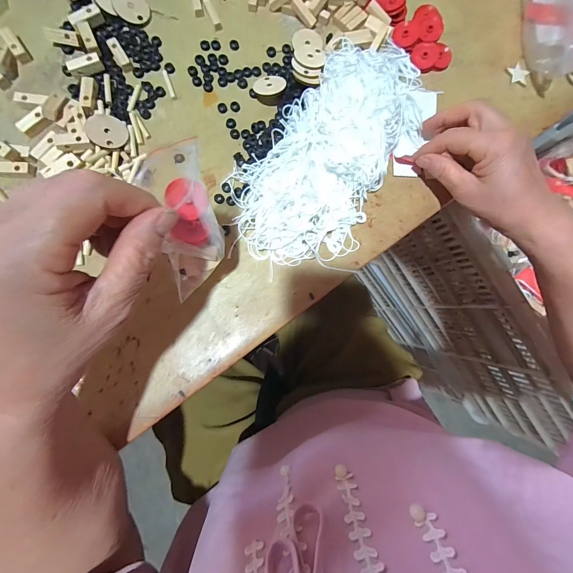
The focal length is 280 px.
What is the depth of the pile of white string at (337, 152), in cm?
28.7
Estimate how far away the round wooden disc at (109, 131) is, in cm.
27.1
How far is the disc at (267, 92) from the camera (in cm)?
30.1
